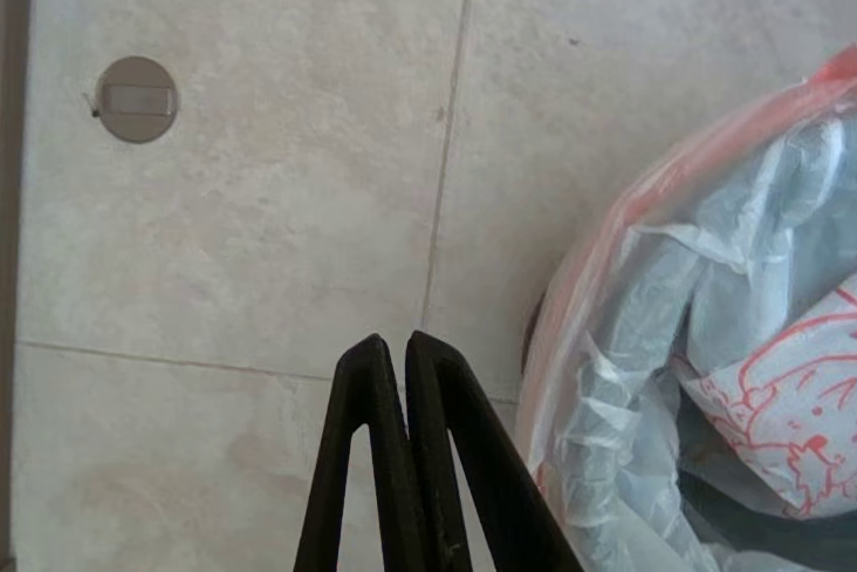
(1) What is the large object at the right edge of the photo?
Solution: A trash bin with a plastic liner
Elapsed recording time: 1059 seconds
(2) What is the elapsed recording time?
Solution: 1059 seconds
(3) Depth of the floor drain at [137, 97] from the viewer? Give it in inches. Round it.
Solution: roughly 22in
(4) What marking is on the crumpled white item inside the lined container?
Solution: It has a red line drawing printed on it.
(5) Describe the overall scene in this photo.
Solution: The camera looks down at a beige tiled floor, with two black gripper fingers reaching in from the bottom. On the right is a bin with a reddish rim and a translucent plastic liner, holding a white item with red printing. A round, flat beige-brown fitting sits on the floor at the upper left.
